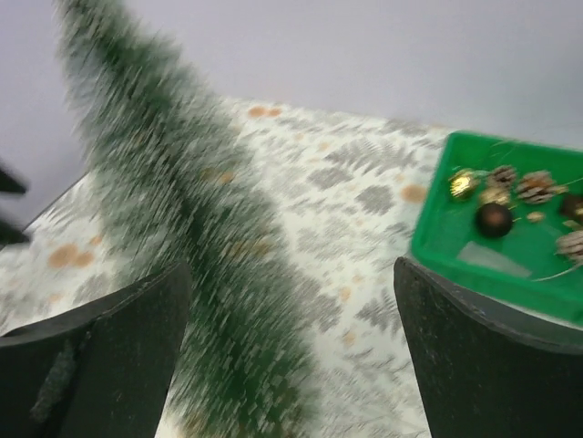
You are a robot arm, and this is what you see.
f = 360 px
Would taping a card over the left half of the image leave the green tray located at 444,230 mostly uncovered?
Yes
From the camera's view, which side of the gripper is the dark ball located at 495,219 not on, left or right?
Left
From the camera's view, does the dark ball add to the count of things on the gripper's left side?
No
